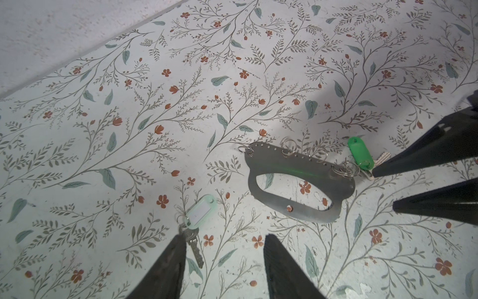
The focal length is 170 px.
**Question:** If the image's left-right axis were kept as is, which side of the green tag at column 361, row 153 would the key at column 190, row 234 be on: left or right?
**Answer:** left

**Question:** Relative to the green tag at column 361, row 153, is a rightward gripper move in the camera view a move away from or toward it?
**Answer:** toward

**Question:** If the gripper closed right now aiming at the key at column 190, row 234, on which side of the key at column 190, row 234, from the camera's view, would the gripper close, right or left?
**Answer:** right

